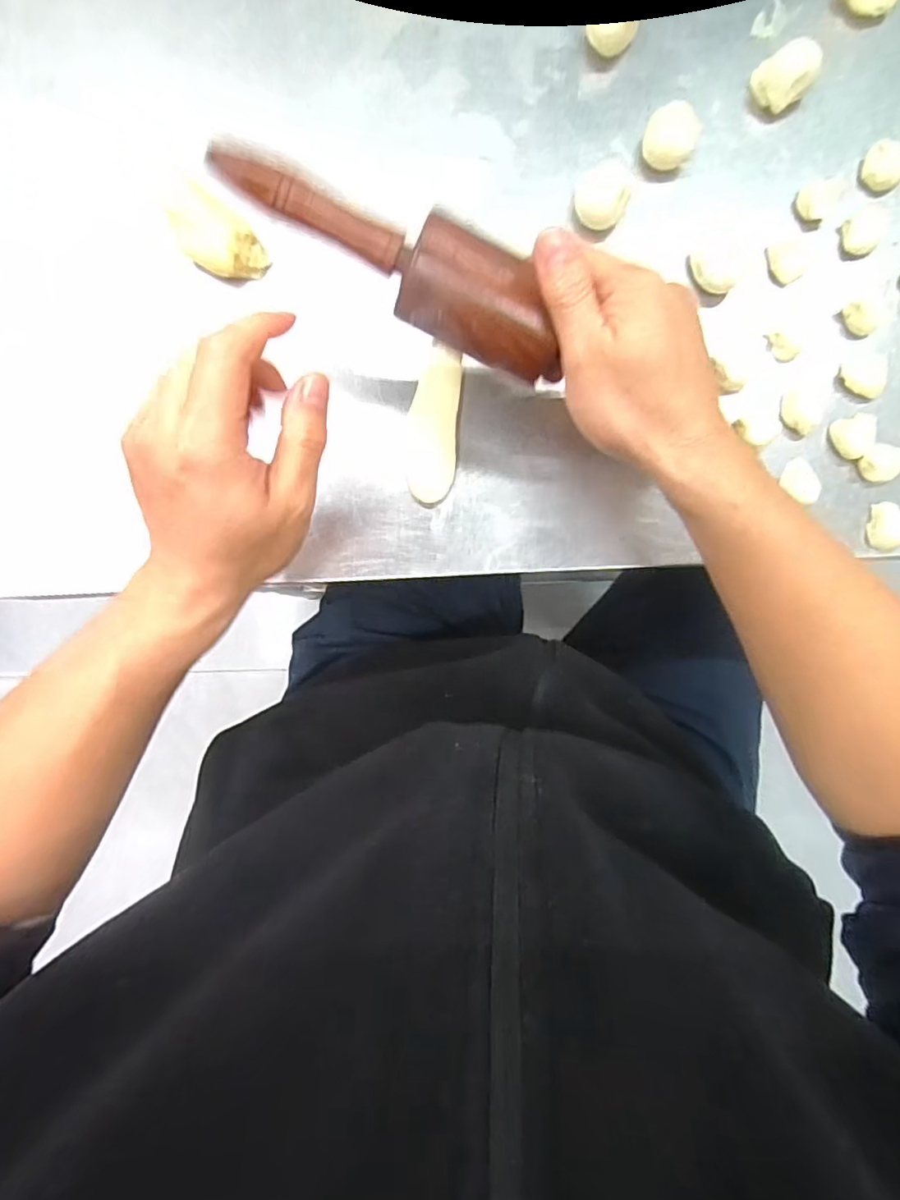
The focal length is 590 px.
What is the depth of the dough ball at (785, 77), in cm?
39.9
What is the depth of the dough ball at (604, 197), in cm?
40.0
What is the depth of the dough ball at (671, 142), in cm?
40.2
